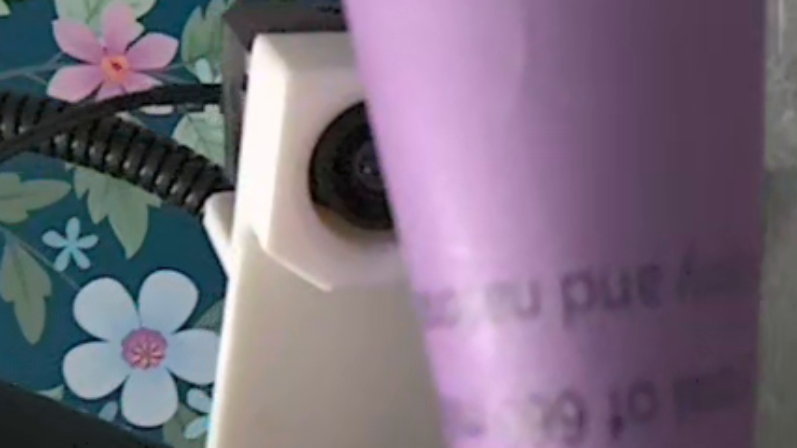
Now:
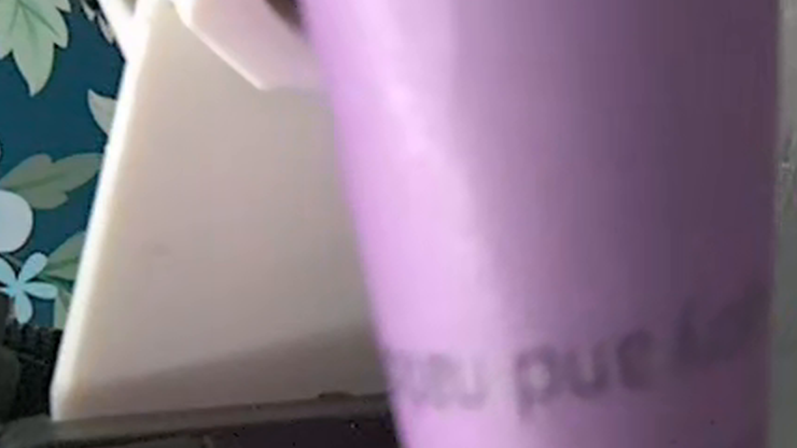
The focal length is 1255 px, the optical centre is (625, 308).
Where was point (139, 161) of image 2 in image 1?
[242, 352]
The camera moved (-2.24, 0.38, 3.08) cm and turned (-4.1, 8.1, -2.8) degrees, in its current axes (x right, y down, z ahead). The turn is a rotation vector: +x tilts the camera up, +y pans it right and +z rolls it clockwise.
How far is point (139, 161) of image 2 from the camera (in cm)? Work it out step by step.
Match in image 1: (242, 352)
Lens distortion: small, but non-square pixels can throw off triangulation
Estimated depth ~ 14.1 cm
